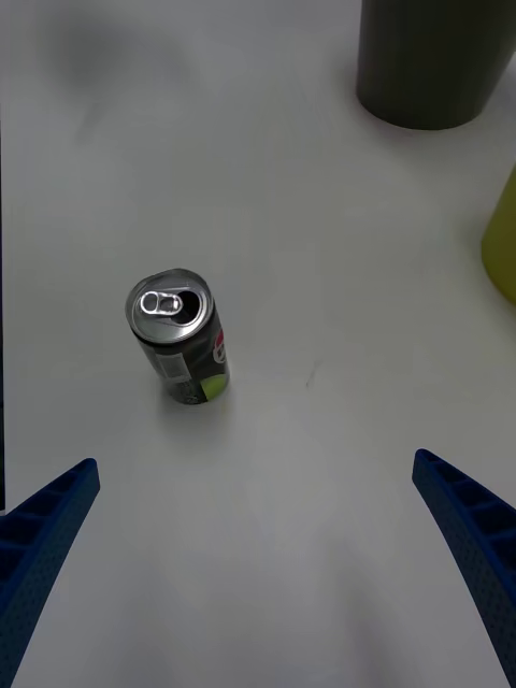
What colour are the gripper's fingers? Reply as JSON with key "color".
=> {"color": "blue"}
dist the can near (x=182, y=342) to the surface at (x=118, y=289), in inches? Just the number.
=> 6.3
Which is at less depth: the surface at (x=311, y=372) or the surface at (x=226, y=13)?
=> surface at (x=311, y=372)
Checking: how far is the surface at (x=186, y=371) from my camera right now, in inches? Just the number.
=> 10.7
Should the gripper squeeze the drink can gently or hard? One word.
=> Gently
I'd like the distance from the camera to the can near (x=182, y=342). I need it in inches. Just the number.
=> 9.5
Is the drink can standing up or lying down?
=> Standing upright
